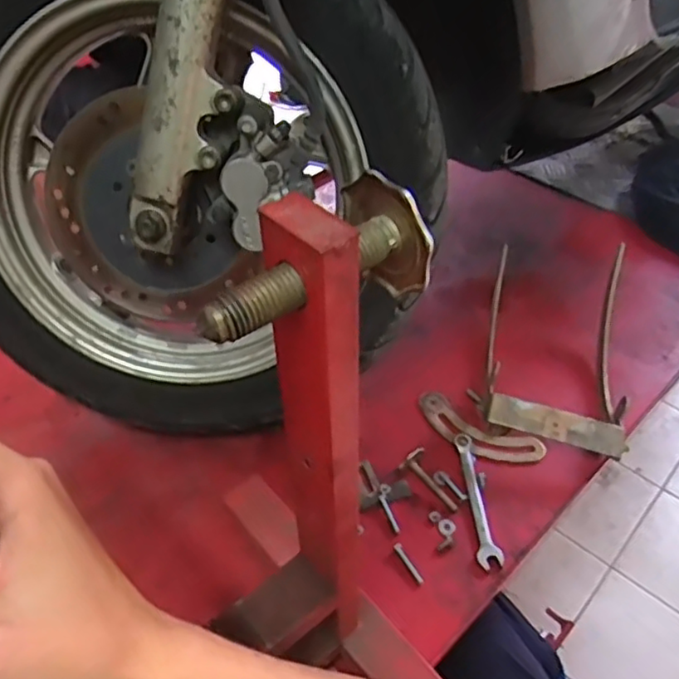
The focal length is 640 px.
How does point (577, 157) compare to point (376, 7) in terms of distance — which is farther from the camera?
point (577, 157)

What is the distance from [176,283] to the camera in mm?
537

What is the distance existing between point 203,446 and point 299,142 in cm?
30.6

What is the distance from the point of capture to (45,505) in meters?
0.225

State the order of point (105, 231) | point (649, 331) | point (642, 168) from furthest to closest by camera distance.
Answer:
point (642, 168) > point (649, 331) > point (105, 231)

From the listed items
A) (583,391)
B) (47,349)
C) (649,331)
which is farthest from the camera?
(649,331)

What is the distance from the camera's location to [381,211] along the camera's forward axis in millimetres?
274

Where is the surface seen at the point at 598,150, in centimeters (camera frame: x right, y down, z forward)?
(43.9, -32.0, 108.6)

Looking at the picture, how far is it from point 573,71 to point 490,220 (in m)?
0.612

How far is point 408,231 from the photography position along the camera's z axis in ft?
0.872

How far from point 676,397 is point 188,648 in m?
1.366

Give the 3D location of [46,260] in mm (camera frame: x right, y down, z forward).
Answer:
(-266, -72, 581)

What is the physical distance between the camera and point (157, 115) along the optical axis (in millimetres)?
437

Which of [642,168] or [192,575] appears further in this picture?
[642,168]

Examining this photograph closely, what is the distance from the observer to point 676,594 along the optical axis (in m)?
1.037

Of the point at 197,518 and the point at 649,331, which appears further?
the point at 649,331

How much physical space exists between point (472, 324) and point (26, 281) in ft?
1.612

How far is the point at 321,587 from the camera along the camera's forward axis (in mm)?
418

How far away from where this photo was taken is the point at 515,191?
1051 millimetres

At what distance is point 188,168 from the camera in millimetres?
457

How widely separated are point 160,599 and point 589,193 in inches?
34.26

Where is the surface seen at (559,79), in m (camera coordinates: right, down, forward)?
(0.178, -0.211, 0.520)

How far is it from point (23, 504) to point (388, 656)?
330 millimetres
